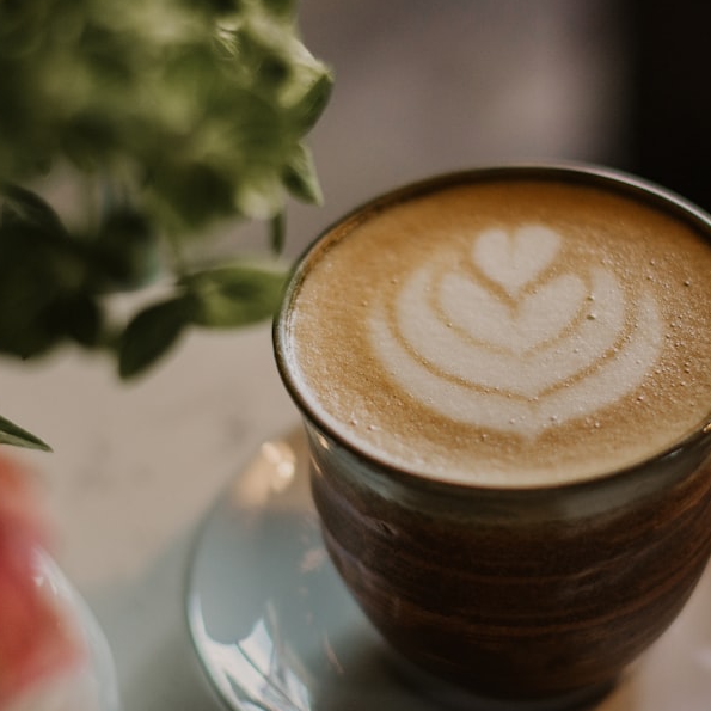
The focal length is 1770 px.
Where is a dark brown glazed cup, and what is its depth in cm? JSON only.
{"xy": [533, 541], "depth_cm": 29.8}
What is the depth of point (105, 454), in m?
0.422
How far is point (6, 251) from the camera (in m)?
0.262
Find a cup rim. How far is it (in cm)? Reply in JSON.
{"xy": [562, 176], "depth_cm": 36.8}
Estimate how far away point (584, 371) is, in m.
0.321
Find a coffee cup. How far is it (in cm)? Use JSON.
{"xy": [522, 418], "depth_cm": 31.2}
